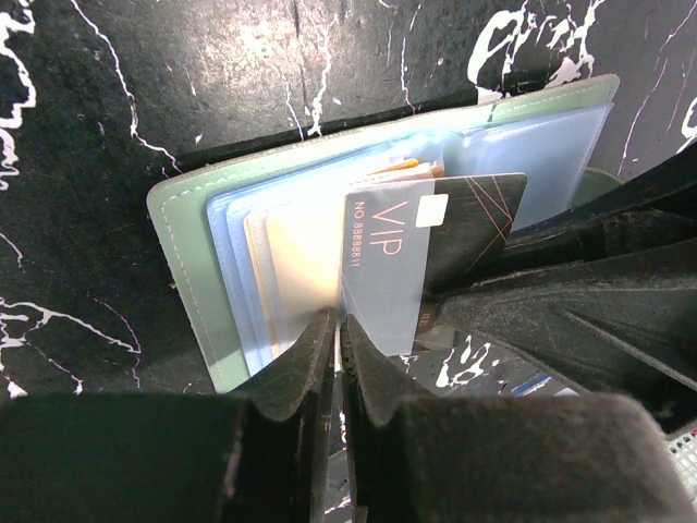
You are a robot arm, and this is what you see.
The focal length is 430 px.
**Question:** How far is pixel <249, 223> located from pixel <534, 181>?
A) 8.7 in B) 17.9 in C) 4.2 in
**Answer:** C) 4.2 in

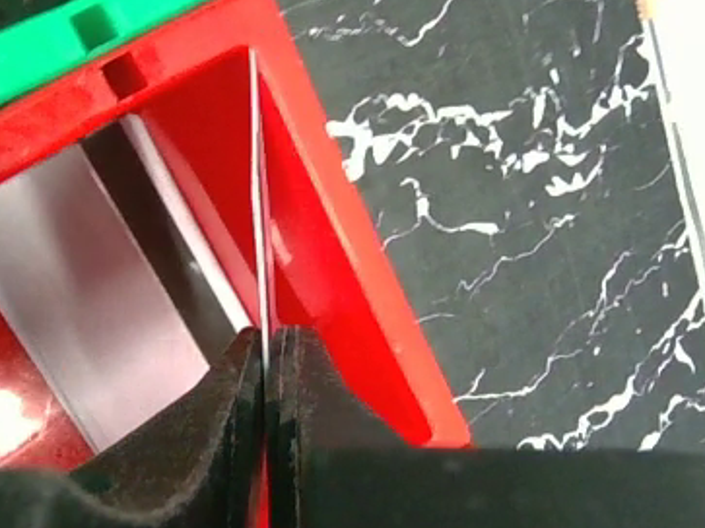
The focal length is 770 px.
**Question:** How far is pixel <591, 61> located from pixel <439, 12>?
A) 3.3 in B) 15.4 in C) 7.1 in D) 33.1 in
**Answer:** A) 3.3 in

